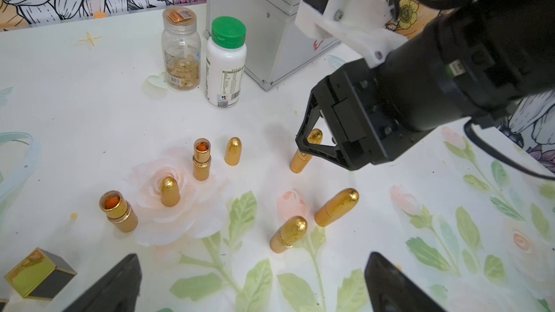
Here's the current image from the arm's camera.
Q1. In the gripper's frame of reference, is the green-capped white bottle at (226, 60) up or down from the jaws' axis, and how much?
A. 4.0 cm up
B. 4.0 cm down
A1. A. 4.0 cm up

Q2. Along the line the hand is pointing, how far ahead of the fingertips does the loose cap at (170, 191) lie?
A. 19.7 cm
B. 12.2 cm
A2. B. 12.2 cm

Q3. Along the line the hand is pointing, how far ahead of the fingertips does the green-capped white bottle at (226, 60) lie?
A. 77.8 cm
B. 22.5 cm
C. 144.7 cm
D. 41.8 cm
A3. B. 22.5 cm

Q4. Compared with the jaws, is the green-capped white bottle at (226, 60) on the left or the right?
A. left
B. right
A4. A. left

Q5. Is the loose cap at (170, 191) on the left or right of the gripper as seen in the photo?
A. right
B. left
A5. B. left

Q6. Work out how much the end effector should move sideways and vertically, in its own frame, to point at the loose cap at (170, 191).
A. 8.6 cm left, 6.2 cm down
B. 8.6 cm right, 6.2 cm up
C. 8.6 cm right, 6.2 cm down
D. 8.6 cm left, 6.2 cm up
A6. A. 8.6 cm left, 6.2 cm down

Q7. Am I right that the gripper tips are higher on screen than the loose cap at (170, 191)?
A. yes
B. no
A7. B. no

